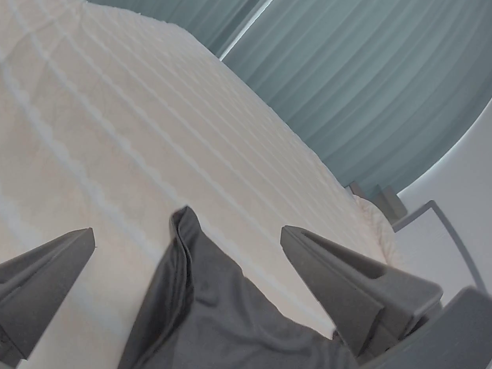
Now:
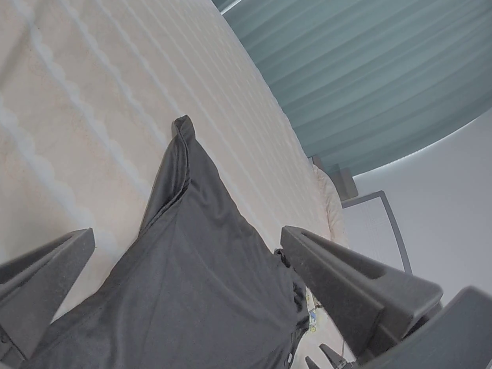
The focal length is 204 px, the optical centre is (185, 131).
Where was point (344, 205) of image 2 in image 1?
[395, 229]
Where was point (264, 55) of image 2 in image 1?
[275, 91]
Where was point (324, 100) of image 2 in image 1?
[348, 122]
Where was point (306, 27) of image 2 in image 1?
[310, 51]
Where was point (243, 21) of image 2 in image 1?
[245, 60]
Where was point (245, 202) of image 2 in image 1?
[287, 293]
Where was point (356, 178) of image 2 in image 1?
[400, 195]
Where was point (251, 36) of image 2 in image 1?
[256, 74]
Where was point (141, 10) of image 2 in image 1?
[120, 75]
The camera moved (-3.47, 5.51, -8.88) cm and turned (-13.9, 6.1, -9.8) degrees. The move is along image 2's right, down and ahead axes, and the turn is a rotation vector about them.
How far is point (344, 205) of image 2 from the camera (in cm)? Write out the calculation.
In image 1: (395, 229)
Lens distortion: too large to triangulate
Estimated depth ~ 131.5 cm
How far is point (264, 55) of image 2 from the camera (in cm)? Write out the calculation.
In image 1: (275, 91)
Lens distortion: too large to triangulate
Estimated depth ~ 137.5 cm
